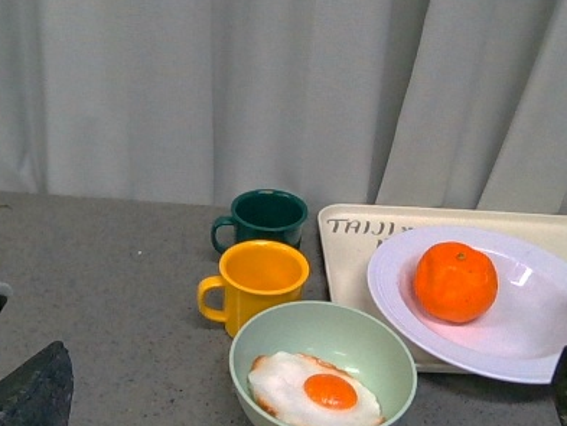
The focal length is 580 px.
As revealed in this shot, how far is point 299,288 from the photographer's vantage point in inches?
18.51

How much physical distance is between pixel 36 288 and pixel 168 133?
0.229 metres

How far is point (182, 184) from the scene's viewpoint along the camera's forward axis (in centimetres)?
69.9

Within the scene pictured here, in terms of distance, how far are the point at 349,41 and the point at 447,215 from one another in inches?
9.63

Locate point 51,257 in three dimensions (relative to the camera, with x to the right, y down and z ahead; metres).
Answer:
(-0.246, 0.047, 0.594)

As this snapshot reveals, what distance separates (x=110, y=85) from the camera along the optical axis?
2.104 feet

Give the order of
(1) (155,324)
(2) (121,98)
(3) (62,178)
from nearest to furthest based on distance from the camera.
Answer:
1. (1) (155,324)
2. (2) (121,98)
3. (3) (62,178)

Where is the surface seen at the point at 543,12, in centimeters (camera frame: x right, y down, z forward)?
(26.4, -20.3, 61.4)

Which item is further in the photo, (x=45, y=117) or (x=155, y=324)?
(x=45, y=117)

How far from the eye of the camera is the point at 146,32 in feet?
1.994

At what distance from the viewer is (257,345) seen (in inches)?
17.51

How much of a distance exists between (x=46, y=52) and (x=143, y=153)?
0.149m

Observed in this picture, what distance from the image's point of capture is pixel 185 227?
66.6 cm

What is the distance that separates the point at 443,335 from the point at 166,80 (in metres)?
0.390

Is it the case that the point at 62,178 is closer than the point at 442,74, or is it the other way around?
the point at 442,74

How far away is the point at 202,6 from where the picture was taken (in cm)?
59.9

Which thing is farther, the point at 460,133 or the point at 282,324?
the point at 460,133

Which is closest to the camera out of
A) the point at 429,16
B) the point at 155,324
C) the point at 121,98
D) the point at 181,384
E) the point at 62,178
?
the point at 181,384

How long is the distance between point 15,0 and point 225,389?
0.465m

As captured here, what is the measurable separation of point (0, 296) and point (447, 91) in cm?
50.9

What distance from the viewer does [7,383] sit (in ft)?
0.265

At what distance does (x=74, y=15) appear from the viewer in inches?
23.82

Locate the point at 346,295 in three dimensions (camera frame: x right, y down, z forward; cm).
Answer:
(6.2, 8.2, 56.8)
